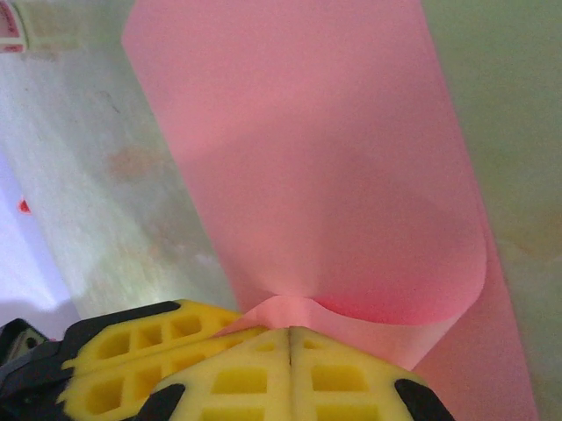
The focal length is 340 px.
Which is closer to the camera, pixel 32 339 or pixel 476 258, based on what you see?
pixel 476 258

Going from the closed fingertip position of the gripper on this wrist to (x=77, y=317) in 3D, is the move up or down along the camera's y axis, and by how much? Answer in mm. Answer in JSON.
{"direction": "down", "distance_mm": 166}

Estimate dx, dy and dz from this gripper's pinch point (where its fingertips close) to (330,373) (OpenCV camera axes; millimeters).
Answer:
(8, -2, -21)

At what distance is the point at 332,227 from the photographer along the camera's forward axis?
87 millimetres

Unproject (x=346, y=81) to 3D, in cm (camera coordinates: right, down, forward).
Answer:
(1.3, -2.7, 7.0)

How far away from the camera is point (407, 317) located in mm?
80

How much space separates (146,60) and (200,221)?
62 mm

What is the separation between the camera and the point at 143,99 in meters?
0.134

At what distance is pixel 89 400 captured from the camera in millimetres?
96

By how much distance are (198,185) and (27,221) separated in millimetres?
633

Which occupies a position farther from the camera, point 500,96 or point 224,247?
point 224,247

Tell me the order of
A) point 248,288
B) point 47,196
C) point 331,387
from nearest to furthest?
point 331,387, point 248,288, point 47,196

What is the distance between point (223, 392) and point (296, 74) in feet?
0.234

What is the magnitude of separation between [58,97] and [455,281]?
0.799 feet

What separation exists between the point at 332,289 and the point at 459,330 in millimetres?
34

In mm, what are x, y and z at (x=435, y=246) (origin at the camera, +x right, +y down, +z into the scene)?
(31, 7, 69)

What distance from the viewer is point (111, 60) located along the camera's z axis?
0.467ft

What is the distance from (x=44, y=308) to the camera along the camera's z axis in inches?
24.10

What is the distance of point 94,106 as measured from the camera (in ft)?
0.572

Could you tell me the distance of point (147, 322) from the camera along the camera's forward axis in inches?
4.83

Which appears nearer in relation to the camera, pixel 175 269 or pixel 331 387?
pixel 331 387

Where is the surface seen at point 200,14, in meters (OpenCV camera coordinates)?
(-0.023, -0.054, 0.093)

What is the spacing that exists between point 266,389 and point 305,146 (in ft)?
0.176

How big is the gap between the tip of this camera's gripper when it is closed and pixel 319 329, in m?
0.013

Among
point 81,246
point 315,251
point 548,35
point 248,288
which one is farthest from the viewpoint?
point 81,246

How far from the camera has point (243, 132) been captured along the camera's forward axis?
0.098 meters

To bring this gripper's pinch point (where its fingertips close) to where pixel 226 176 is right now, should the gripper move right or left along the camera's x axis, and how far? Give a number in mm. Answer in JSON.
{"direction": "left", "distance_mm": 20}
